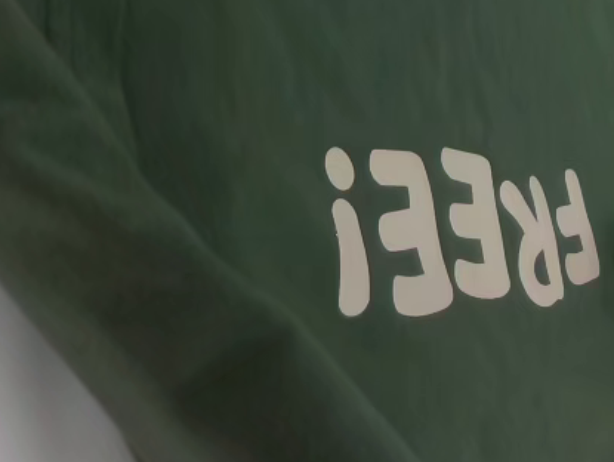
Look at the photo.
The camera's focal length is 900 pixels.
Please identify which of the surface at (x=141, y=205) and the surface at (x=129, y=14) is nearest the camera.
The surface at (x=141, y=205).
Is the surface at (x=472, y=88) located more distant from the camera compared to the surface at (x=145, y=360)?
Yes.
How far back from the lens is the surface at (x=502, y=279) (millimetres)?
328 mm.
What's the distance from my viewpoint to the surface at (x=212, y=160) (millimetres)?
230 mm.
